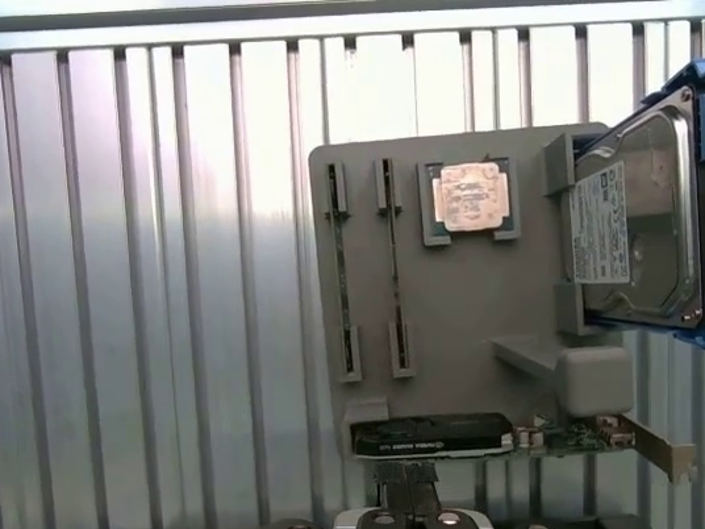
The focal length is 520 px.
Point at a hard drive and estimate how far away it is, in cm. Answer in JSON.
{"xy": [655, 207], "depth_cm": 23.2}
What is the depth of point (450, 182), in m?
0.34
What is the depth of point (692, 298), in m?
0.22
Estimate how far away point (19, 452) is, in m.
0.37
